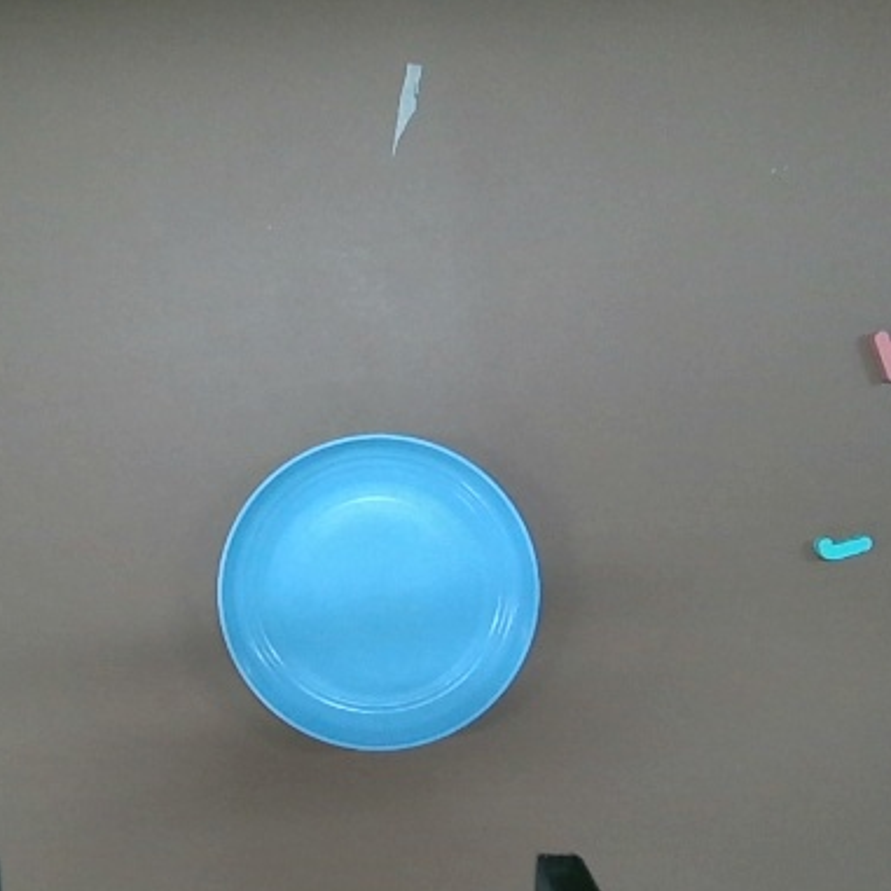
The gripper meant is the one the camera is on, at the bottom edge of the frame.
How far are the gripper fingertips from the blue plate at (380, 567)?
Approx. 41.2 centimeters.
